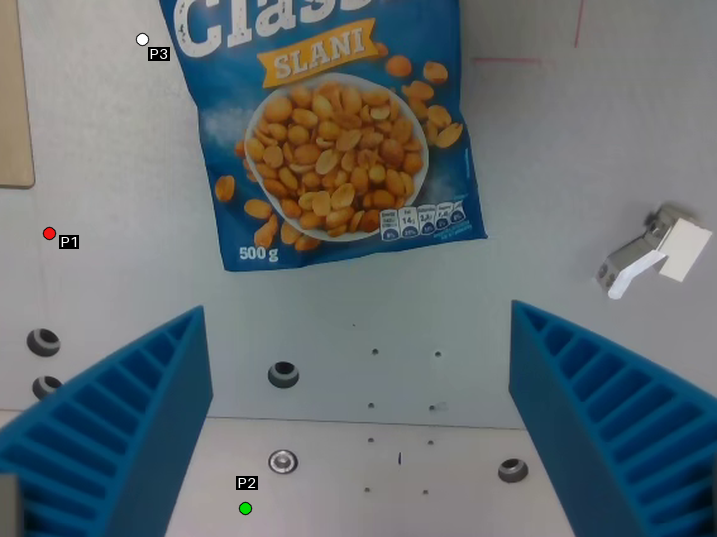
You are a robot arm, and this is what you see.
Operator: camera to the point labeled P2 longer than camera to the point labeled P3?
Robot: Yes
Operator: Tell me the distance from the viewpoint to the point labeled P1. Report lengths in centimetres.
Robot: 51.3
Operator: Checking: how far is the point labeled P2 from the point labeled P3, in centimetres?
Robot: 37.2
